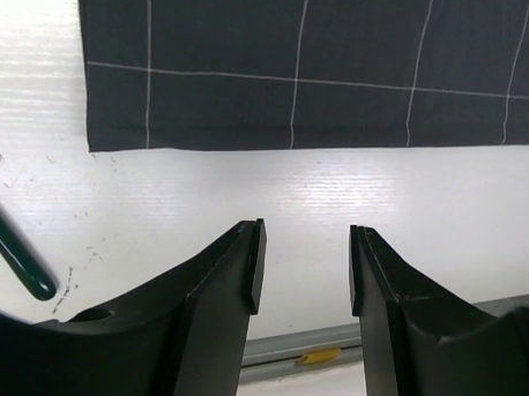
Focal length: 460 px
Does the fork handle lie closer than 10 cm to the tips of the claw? no
